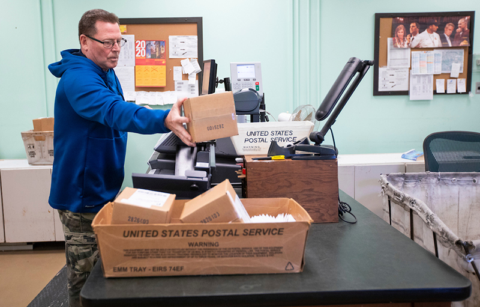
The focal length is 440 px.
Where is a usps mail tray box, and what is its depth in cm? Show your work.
Location: (205, 243)
Opposite edges: (101, 249), (306, 238)
Size in the image = sqrt((306 - 101)**2 + (249 - 238)**2) = 205 px
True size ~ 54.2 cm
Depth = focal length * true size / size in the image = 440 * 54.2 / 205 = 116.3 cm
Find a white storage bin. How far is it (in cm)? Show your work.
Location: (268, 134)
Opposite edges: (232, 142), (312, 127)
Size in the image = sqrt((312 - 232)**2 + (142 - 127)**2) = 81 px
True size ~ 34.5 cm
Depth = focal length * true size / size in the image = 440 * 34.5 / 81 = 187.4 cm
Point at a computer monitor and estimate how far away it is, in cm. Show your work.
Location: (208, 77)
Opposite edges: (206, 94), (210, 59)
Size in the image = sqrt((210 - 206)**2 + (94 - 59)**2) = 35 px
True size ~ 17.1 cm
Depth = focal length * true size / size in the image = 440 * 17.1 / 35 = 215.0 cm
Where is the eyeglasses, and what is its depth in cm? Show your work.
Location: (110, 42)
Opposite edges: (85, 35), (125, 43)
Size in the image = sqrt((125 - 85)**2 + (43 - 35)**2) = 41 px
True size ~ 15.2 cm
Depth = focal length * true size / size in the image = 440 * 15.2 / 41 = 163.1 cm
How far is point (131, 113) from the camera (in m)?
1.39
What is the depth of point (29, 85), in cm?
318.2
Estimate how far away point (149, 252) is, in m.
1.15
